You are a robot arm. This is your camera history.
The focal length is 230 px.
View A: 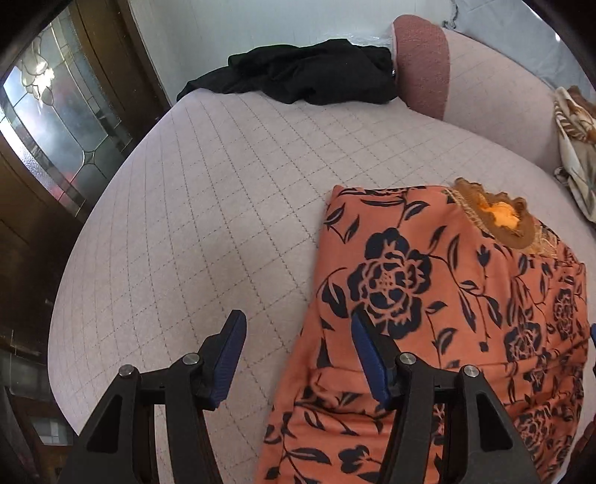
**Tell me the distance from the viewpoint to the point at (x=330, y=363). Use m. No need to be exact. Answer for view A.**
0.15 m

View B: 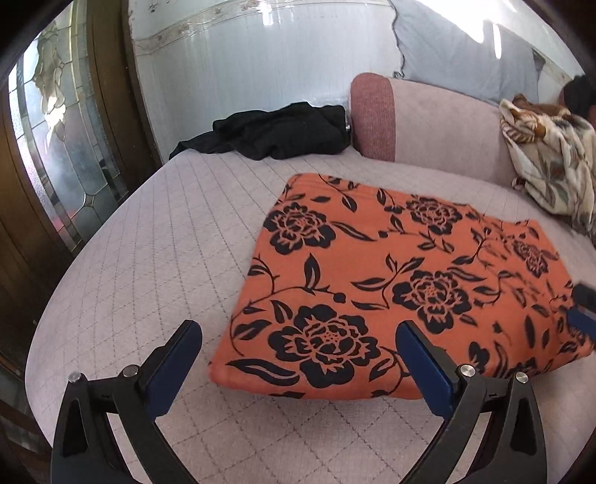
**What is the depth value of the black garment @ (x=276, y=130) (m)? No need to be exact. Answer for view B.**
0.43 m

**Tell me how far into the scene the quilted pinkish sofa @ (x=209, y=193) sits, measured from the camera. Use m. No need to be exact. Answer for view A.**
0.26 m

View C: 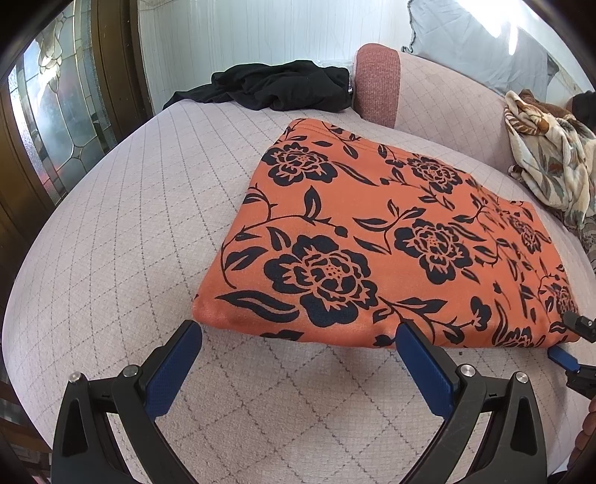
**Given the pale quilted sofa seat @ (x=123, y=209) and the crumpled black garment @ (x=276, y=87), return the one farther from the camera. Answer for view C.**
the crumpled black garment

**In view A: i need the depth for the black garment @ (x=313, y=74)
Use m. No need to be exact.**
0.29 m

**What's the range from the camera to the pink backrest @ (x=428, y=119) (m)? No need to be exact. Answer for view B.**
0.41 m

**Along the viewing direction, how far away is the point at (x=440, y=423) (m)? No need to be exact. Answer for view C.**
0.11 m

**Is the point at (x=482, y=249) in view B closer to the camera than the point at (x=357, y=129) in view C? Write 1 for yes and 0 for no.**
1

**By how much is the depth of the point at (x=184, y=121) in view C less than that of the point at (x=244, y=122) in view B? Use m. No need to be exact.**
0.07 m

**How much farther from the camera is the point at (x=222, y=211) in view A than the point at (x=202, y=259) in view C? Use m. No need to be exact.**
0.05 m

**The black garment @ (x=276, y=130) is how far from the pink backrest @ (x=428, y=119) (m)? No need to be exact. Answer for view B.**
0.37 m

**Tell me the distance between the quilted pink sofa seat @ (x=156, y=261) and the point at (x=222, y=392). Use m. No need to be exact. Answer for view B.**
0.21 m

